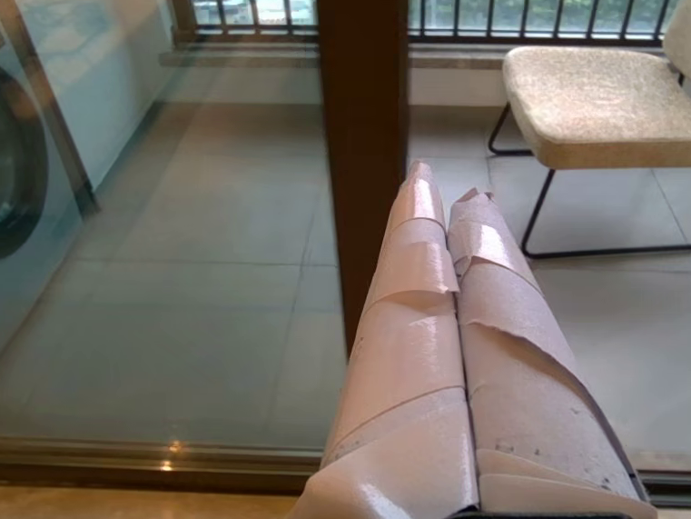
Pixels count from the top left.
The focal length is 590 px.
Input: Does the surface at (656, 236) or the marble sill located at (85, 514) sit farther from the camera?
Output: The surface at (656, 236).
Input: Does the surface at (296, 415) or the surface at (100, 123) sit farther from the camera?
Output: The surface at (296, 415).
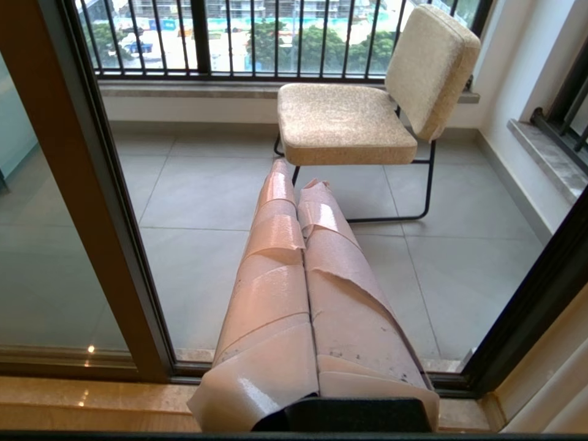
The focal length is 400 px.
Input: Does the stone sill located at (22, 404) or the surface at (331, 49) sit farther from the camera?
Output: The surface at (331, 49).
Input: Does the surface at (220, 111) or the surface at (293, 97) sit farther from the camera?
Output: The surface at (220, 111).
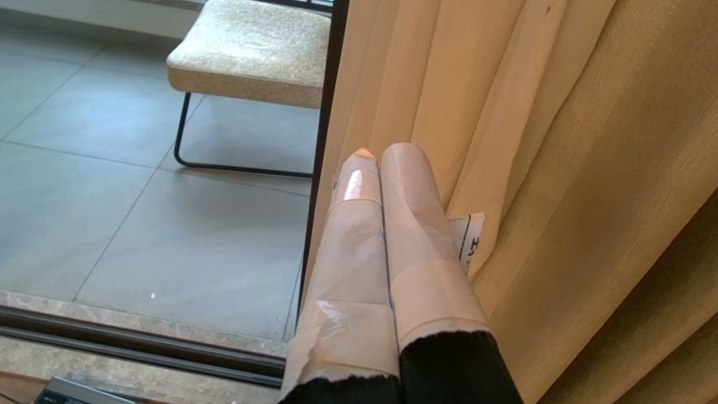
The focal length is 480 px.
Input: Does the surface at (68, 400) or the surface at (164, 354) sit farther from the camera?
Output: The surface at (164, 354).
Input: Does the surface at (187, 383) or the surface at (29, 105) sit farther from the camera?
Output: The surface at (29, 105).
